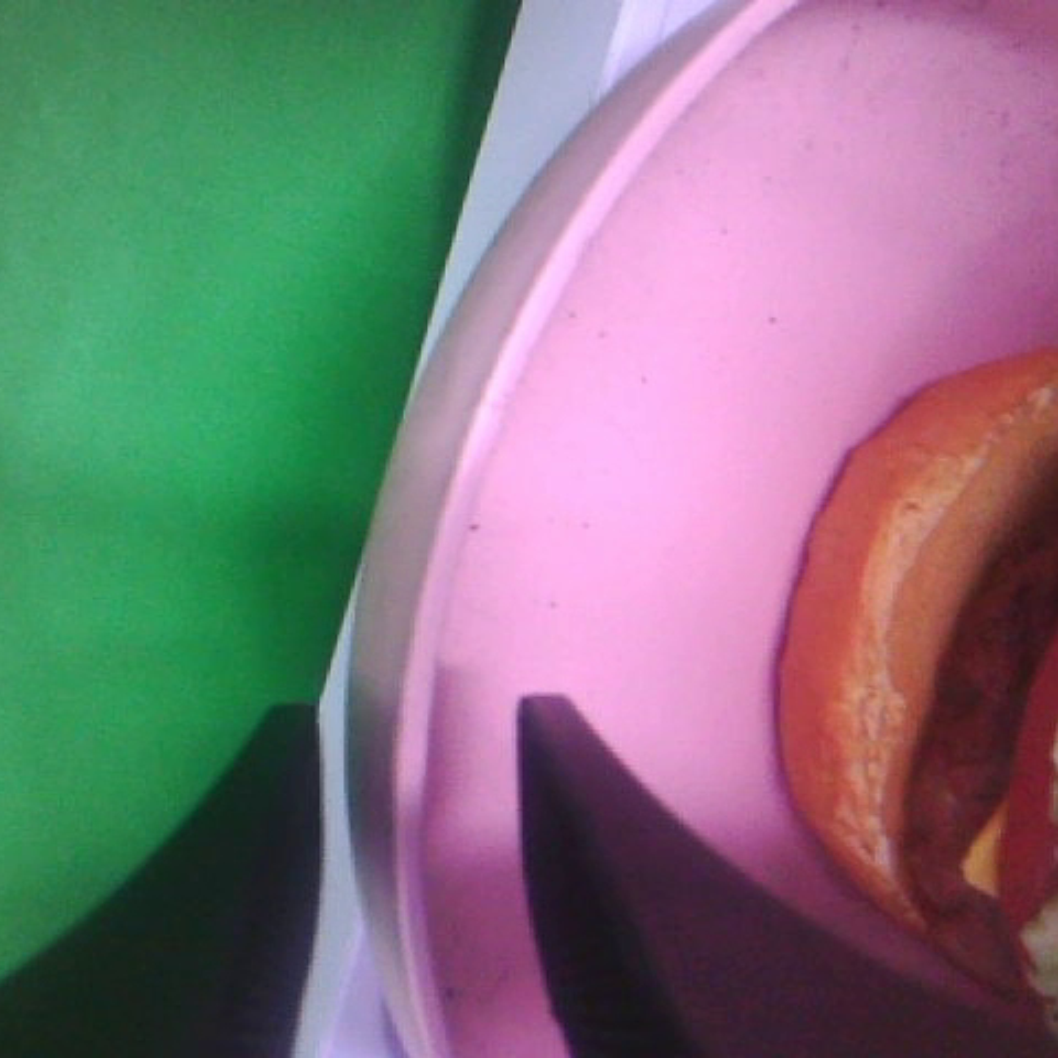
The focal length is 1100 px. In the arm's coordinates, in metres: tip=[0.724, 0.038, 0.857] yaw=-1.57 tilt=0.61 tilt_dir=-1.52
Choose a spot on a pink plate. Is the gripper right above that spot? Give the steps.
Pink plate: at (653, 331)
Going straight down, the gripper lands at: (406, 817)
Error right in the picture ≈ 0.055 m
Error up in the picture ≈ 0.046 m
Picture right, in the arm's axes = (cos(yaw), sin(yaw)) = (cos(-1.57), sin(-1.57)) = (0.001, -1.000)
Picture up, in the arm's axes = (-sin(yaw), cos(yaw)) = (1.000, 0.001)
Move = error right · picture right + error up · picture up = 0.055 · (0.001, -1.000) + 0.046 · (1.000, 0.001) = (0.046, -0.055) m
Goal = tip + move = (0.724, 0.038) + (0.046, -0.055) = (0.770, -0.017) m
Distance to move = √(0.046² + (-0.055)²) = 0.072 m
Lined up (within 0.02 m)? 0.072 ≥ 0.02, so no
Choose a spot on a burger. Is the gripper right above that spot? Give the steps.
Burger: at (962, 664)
Going straight down, the gripper lands at: (406, 817)
Error right in the picture ≈ 0.097 m
Error up in the picture ≈ -0.006 m, after correcting for the viewing angle (in raw pixels, the point is above the landing spot)
Picture right, in the arm's axes = (cos(yaw), sin(yaw)) = (cos(-1.57), sin(-1.57)) = (0.001, -1.000)
Picture up, in the arm's axes = (-sin(yaw), cos(yaw)) = (1.000, 0.001)
Move = error right · picture right + error up · picture up = 0.097 · (0.001, -1.000) + (-0.006) · (1.000, 0.001) = (-0.006, -0.097) m
Goal = tip + move = (0.724, 0.038) + (-0.006, -0.097) = (0.718, -0.059) m
Distance to move = √((-0.006)² + (-0.097)²) = 0.097 m
Lined up (within 0.02 m)? 0.097 ≥ 0.02, so no
